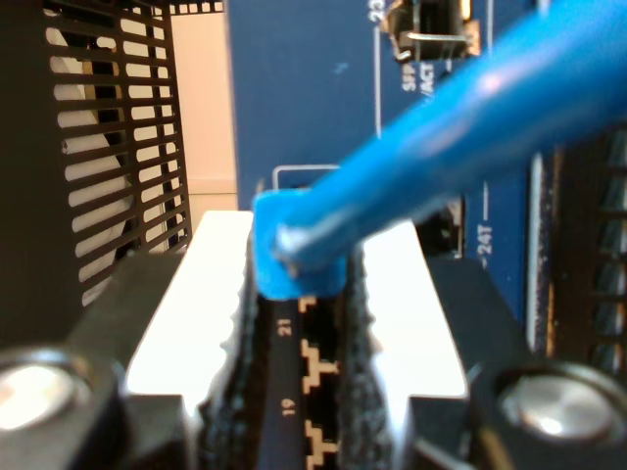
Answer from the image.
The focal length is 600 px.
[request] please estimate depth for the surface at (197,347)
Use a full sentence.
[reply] The distance between the lens and the surface at (197,347) is 7.1cm.
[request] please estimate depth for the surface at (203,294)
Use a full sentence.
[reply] The distance between the lens and the surface at (203,294) is 8.2cm.
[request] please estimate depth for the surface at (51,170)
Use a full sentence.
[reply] The distance between the lens and the surface at (51,170) is 31.5cm.
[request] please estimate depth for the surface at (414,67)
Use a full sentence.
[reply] The distance between the lens and the surface at (414,67) is 8.5cm.
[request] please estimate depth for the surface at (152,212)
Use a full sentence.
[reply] The distance between the lens and the surface at (152,212) is 44.2cm.
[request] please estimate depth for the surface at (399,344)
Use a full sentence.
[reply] The distance between the lens and the surface at (399,344) is 7.1cm.
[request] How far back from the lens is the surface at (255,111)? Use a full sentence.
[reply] The distance from the camera to the surface at (255,111) comes out to 9.0cm.
